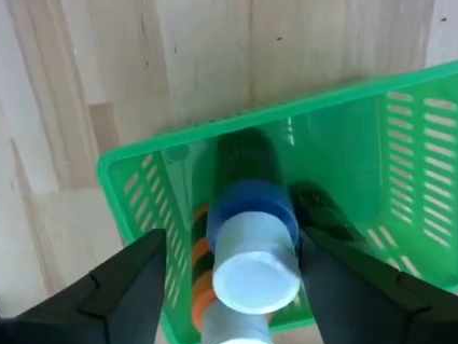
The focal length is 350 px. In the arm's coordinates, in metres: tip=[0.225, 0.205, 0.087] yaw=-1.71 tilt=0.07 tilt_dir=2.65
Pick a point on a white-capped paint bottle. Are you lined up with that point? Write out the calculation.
White-capped paint bottle: at (254, 274)
Spot straight below the gripper: (239, 248)
Offset right in the image ~ 0.005 m
Offset up in the image ~ -0.004 m
Image right, in the arm's axes = (cos(yaw), sin(yaw)) = (cos(-1.71), sin(-1.71)) = (-0.139, -0.990)
Image up, in the arm's axes = (-sin(yaw), cos(yaw)) = (0.990, -0.139)
Move = offset right * image right + offset up * image up = 0.005 * (-0.139, -0.990) + (-0.004) * (0.990, -0.139) = (-0.005, -0.004) m
New position = tip + move = (0.225, 0.205) + (-0.005, -0.004) = (0.220, 0.201) m
Length of the move = sqrt((-0.005)**2 + (-0.004)**2) = 0.006 m
Lined up (within 0.02 m)? 0.006 < 0.02, so yes
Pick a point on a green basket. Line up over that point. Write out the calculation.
Green basket: at (452, 179)
Spot straight below the gripper: (239, 248)
Offset right in the image ~ 0.100 m
Offset up in the image ~ 0.001 m
Image right, in the arm's axes = (cos(yaw), sin(yaw)) = (cos(-1.71), sin(-1.71)) = (-0.139, -0.990)
Image up, in the arm's axes = (-sin(yaw), cos(yaw)) = (0.990, -0.139)
Move = offset right * image right + offset up * image up = 0.100 * (-0.139, -0.990) + 0.001 * (0.990, -0.139) = (-0.013, -0.099) m
New position = tip + move = (0.225, 0.205) + (-0.013, -0.099) = (0.212, 0.106) m
Length of the move = sqrt((-0.013)**2 + (-0.099)**2) = 0.100 m
Lined up before the move (within 0.02 m)? 0.100 >= 0.02, so no
